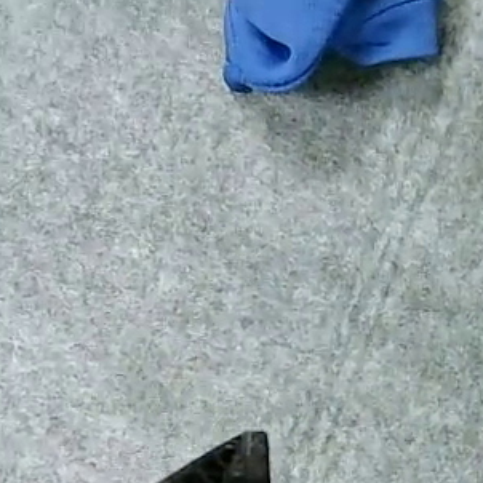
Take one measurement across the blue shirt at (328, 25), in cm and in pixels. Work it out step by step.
Physical size ≈ 6.9 cm
Edge pixels: (224, 25), (437, 25)
Apparent size = 437 - 224 = 213 px
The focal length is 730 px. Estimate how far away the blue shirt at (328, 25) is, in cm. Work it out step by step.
Depth = focal length * physical size / apparent size = 730 * 6.9 / 213 = 23.6 cm
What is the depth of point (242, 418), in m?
0.27
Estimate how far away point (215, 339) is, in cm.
26.9
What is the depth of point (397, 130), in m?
0.25
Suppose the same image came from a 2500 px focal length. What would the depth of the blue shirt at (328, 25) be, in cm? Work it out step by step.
Depth = focal length * physical size / apparent size = 2500 * 6.9 / 213 = 81.0 cm
